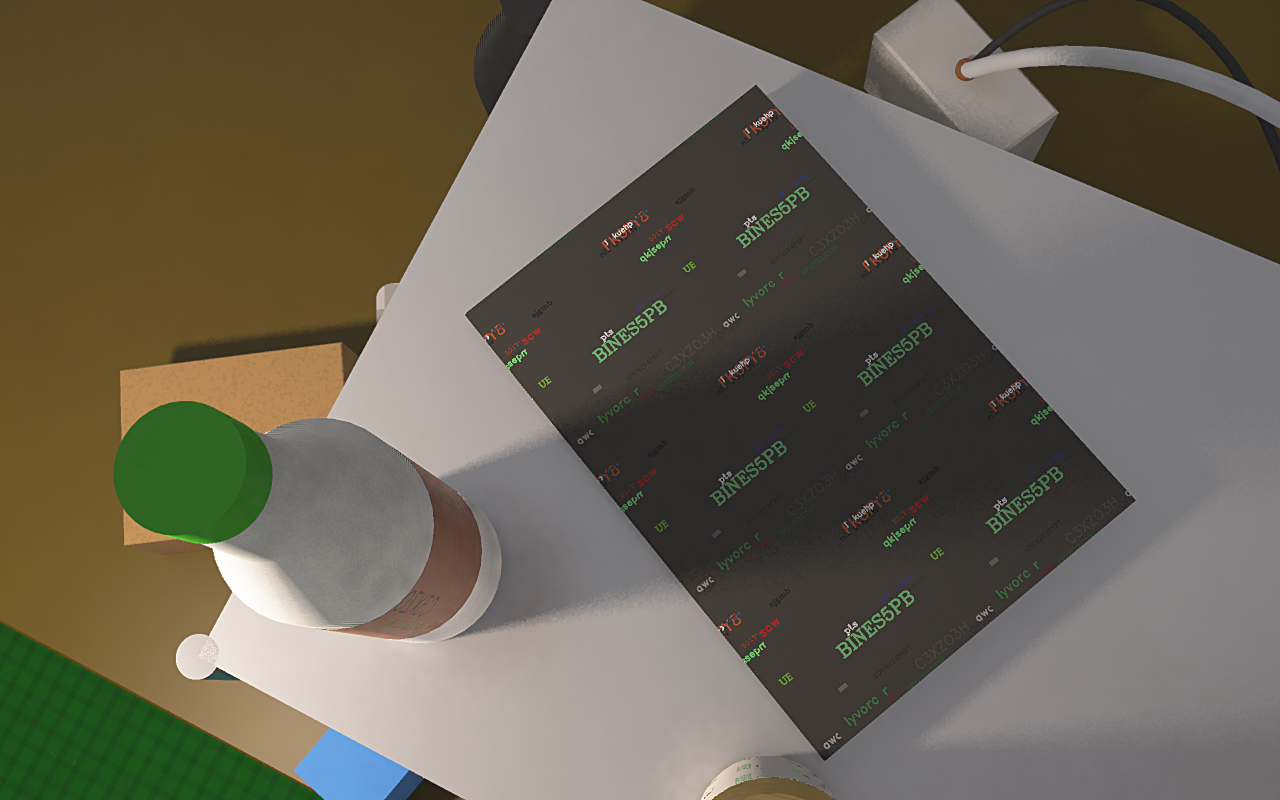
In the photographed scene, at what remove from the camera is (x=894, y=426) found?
50.8 centimetres

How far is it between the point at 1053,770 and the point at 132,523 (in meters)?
0.631

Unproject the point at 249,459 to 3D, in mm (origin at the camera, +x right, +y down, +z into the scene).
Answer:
(-86, 13, 298)

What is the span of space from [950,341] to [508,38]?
1.043 feet

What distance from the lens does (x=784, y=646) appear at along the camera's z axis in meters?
0.494

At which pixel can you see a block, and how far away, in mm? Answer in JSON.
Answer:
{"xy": [354, 771], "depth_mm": 838}

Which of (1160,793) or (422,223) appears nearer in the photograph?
(1160,793)

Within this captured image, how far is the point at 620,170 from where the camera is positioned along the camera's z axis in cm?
54.9

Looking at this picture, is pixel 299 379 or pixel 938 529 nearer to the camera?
pixel 938 529

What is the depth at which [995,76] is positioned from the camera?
88.8 centimetres

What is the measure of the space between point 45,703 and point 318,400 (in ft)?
4.072

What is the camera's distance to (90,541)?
96.0cm

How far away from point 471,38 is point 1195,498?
689mm

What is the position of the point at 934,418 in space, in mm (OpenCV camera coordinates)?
(111, 7, 507)

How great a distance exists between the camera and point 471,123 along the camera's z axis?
1005mm

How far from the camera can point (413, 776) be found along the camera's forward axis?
2.840 ft

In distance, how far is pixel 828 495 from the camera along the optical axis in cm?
50.4

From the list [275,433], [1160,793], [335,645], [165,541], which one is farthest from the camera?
[165,541]
